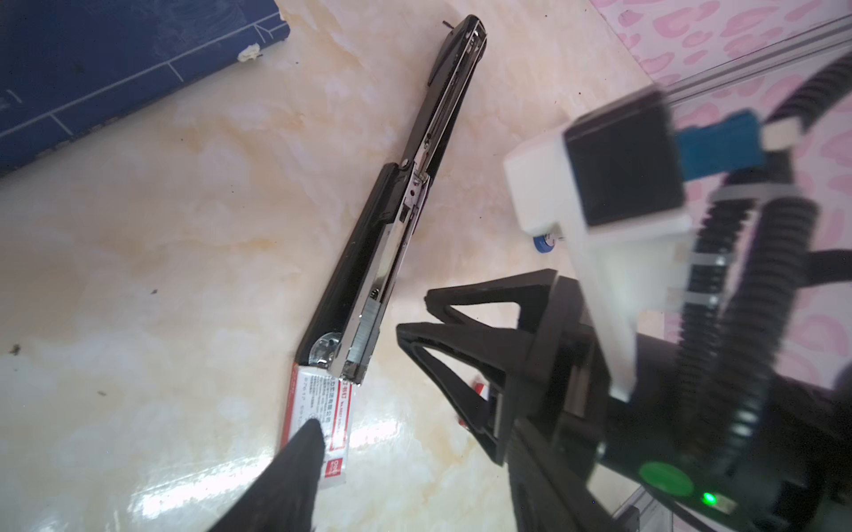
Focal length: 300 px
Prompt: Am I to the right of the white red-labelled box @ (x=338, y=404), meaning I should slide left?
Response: Yes.

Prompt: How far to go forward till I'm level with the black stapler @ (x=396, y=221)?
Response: Something like 0.126 meters.

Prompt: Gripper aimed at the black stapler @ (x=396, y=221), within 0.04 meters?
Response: Yes.

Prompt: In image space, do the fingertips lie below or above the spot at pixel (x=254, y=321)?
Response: In the picture, the fingertips are below the spot at pixel (x=254, y=321).

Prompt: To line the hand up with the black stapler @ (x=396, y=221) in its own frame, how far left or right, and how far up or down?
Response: To center the black stapler @ (x=396, y=221) on the tool axis, the gripper moves 0.010 meters to the left and 0.024 meters up.

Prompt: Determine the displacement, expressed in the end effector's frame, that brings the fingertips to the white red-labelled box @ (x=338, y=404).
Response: It's 0.049 meters to the left, 0.077 meters down and 0.076 meters forward in the gripper's frame.

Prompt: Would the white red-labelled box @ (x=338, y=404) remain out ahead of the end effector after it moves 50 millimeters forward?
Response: Yes.

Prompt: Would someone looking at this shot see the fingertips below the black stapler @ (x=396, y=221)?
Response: Yes.

